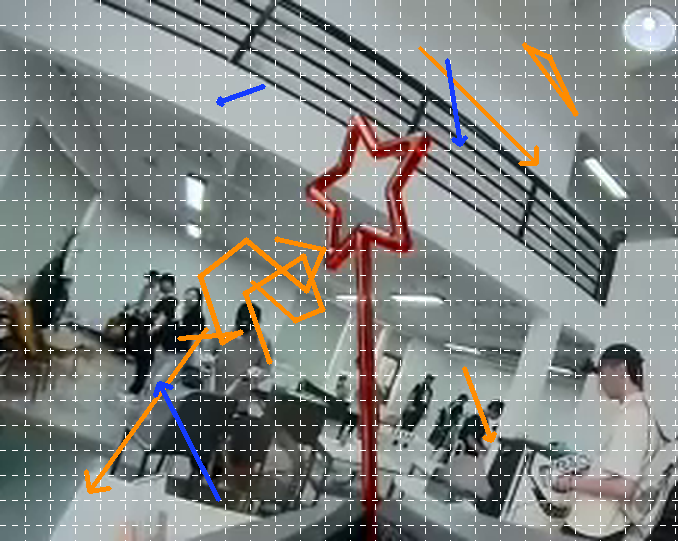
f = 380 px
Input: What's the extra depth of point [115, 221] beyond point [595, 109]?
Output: 1.16 meters.
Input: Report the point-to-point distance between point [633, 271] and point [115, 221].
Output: 6.95 meters.
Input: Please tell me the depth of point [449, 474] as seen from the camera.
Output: 2.67 meters.
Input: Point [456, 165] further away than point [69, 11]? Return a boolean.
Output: True
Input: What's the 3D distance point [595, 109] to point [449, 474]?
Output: 4.64 meters.
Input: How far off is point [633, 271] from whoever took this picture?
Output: 3.76 meters.
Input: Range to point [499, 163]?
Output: 3.67 meters.
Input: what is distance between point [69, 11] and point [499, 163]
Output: 3.88 meters.
